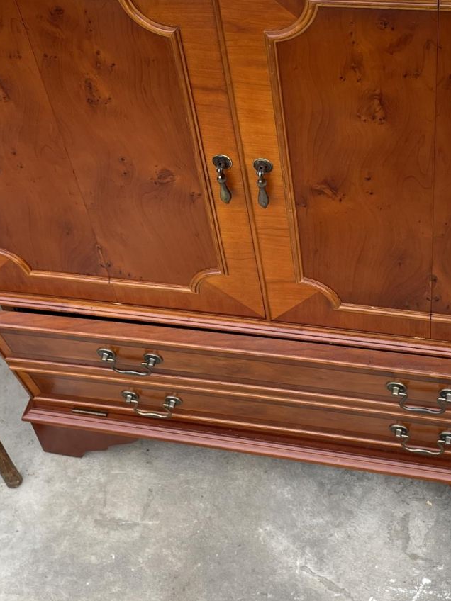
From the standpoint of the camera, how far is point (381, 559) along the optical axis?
1.65m

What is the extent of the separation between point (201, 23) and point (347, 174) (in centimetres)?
27

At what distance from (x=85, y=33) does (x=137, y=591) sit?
0.99 m

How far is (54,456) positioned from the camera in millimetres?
1861

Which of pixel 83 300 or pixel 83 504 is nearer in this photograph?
pixel 83 300

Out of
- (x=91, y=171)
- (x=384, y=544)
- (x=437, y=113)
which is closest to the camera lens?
(x=437, y=113)

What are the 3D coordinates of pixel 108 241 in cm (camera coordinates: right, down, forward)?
(-17, -9, 137)

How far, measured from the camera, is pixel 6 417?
1924mm

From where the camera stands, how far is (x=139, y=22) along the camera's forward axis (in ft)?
3.48

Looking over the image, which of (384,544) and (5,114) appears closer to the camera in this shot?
(5,114)

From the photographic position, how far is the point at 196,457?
1.82m

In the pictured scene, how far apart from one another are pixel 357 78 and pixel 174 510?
971 mm

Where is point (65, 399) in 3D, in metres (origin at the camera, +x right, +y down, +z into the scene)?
(-0.29, 0.17, 1.72)

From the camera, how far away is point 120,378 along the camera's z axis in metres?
1.62

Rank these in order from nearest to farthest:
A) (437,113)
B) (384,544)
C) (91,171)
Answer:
1. (437,113)
2. (91,171)
3. (384,544)

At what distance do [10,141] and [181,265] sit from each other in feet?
0.98

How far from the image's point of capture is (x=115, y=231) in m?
1.35

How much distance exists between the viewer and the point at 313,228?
1.25m

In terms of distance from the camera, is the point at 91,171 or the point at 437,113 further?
the point at 91,171

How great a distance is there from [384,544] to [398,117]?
86 centimetres

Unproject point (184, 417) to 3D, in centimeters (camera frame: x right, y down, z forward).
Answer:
(-7, 20, 169)

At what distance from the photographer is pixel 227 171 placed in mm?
1216

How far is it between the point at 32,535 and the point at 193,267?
0.67 m
